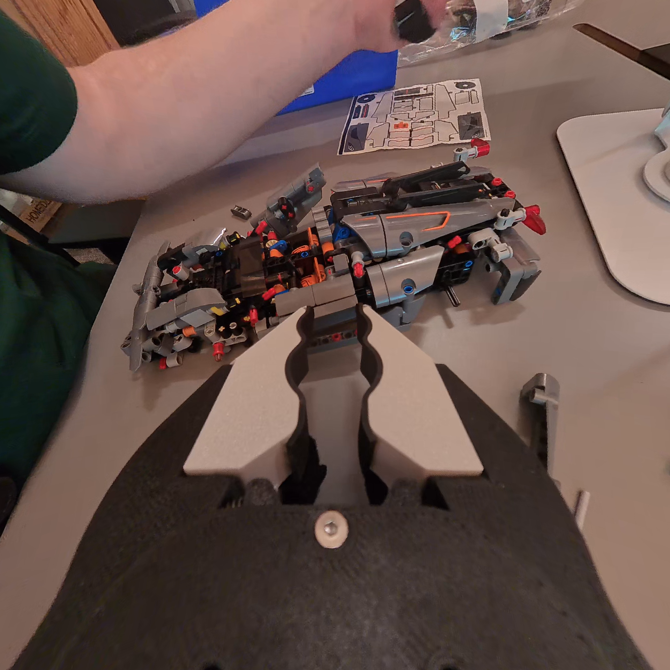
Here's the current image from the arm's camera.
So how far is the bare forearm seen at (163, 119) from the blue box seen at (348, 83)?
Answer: 259 mm
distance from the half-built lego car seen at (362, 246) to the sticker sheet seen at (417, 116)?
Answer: 275 mm
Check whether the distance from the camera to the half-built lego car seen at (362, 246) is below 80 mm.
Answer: no
